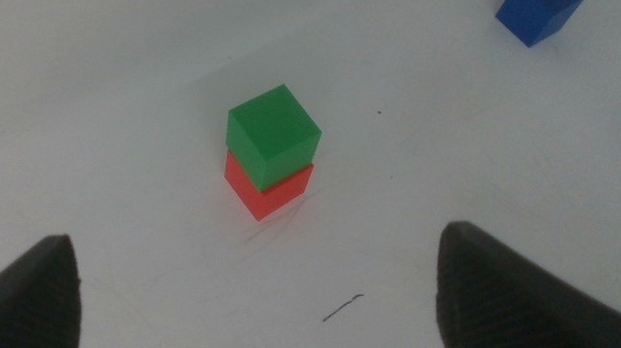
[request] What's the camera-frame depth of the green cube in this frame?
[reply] 41.7 cm
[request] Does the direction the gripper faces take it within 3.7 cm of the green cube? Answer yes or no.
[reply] no
